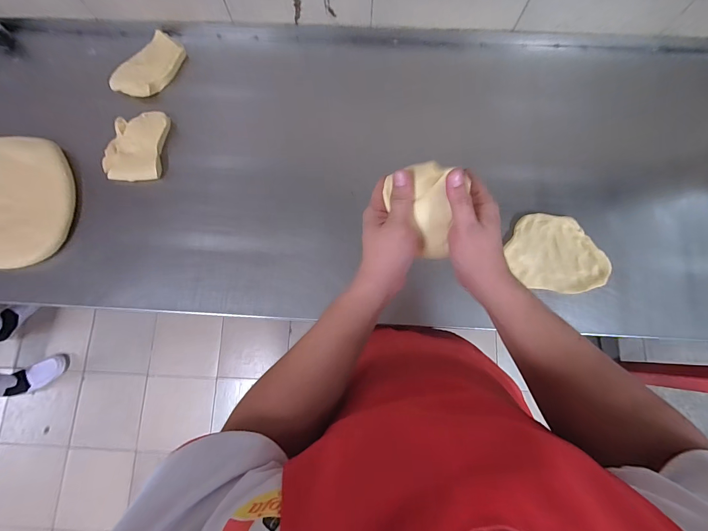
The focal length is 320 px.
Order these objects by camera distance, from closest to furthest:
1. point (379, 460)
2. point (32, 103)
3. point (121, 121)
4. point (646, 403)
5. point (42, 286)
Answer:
1. point (379, 460)
2. point (646, 403)
3. point (42, 286)
4. point (121, 121)
5. point (32, 103)

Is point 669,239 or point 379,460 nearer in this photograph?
point 379,460

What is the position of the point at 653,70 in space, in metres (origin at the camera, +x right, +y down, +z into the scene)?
(0.639, -0.416, 0.682)

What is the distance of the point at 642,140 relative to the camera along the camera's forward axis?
67.1 centimetres

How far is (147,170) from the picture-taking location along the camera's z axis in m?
0.642

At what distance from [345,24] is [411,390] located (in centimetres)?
73.9

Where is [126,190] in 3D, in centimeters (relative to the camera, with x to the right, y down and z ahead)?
(-45.8, -15.1, 64.3)

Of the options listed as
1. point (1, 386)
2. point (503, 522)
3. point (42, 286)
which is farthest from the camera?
point (1, 386)

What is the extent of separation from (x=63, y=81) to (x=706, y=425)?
2.719 metres

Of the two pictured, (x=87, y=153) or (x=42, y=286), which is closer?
(x=42, y=286)

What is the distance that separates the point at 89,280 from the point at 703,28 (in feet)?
4.404

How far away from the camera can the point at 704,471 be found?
0.227 m

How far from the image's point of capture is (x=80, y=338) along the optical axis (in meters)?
1.424

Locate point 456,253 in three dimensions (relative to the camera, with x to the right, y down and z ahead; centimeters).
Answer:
(10.8, -1.2, 33.6)

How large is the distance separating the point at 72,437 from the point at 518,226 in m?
1.901

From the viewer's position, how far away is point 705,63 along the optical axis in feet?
2.278

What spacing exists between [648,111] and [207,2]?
97.7cm

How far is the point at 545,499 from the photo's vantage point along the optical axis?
15.1cm

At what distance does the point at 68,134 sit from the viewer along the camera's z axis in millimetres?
907

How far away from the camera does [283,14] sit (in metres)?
0.668

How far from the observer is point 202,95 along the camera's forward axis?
2.465 ft

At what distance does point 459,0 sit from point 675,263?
66.7 centimetres

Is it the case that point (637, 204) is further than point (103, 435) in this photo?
No
